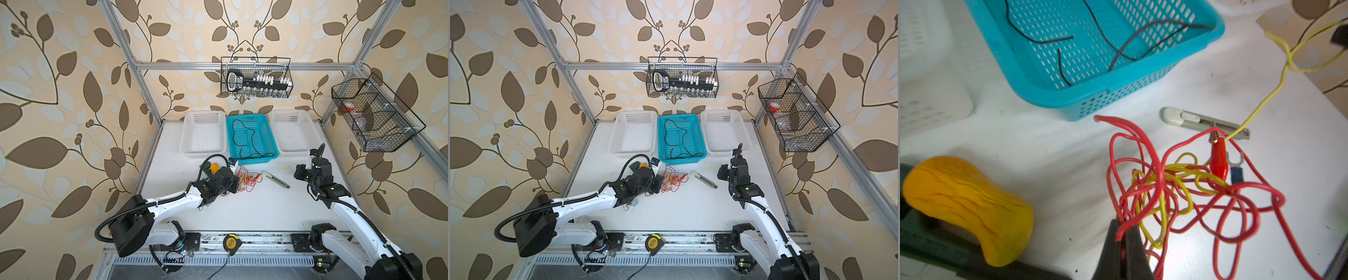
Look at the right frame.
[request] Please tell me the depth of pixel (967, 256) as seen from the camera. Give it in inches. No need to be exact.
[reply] Approximately 6 inches.
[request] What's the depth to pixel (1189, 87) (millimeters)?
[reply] Around 298 millimeters.
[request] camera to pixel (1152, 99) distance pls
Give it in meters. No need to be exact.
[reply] Around 0.27 meters.
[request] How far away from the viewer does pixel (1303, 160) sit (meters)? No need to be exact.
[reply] The depth is 0.29 meters.
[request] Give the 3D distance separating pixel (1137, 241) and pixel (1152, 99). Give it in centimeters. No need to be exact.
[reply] ~23 centimeters
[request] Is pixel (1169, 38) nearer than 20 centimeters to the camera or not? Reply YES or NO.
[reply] NO.
